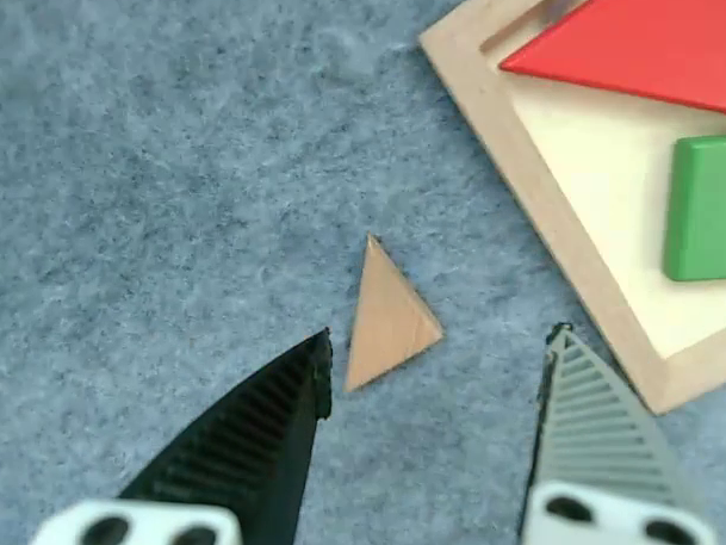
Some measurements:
Q: How far is the red triangle at pixel (647, 42) away from the square wooden tray at pixel (515, 162) (cm)? Tell me briefly.
A: Approximately 3.8 cm.
Q: More than 7 cm between the camera and the red triangle at pixel (647, 42)? True or false?
A: True
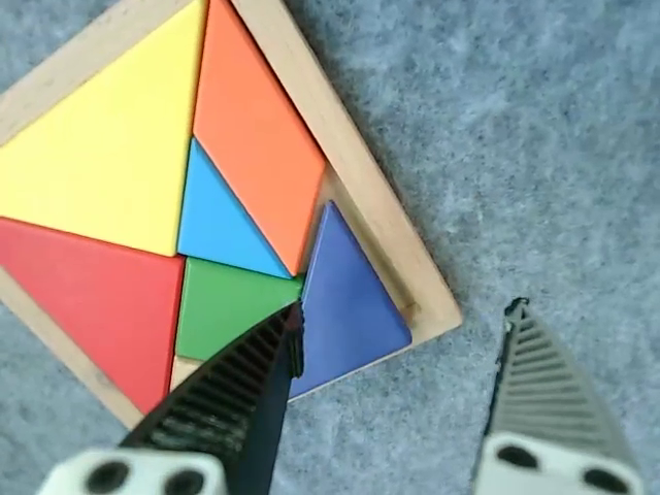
Q: How far is the wooden tray at pixel (345, 155) away from the blue triangle at pixel (345, 303) (cm)? Tell me briefly.
A: Approximately 4.4 cm.
Q: More than 5.6 cm between the camera and the wooden tray at pixel (345, 155)? True or false?
A: True
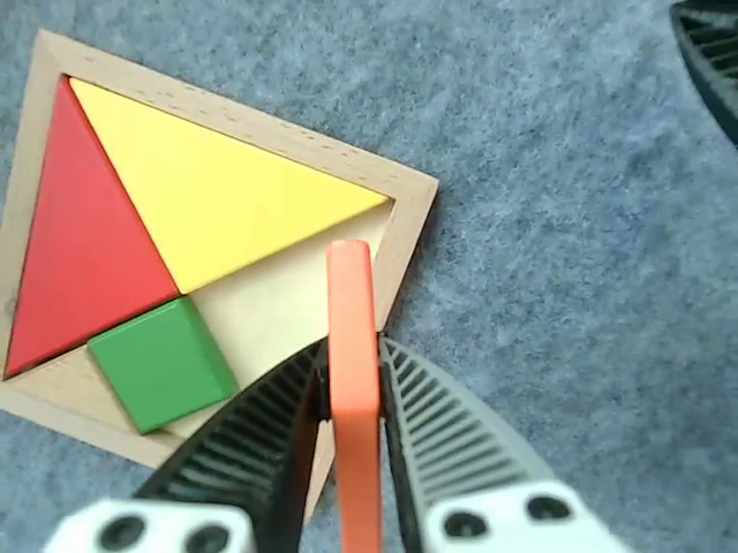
Q: How far is the green square at pixel (162, 360) away from the yellow triangle at pixel (219, 190) (cm)? Tell me briefly.
A: Approximately 5.7 cm.
Q: More than 30 cm between the camera and the red triangle at pixel (80, 242)? True or false?
A: False
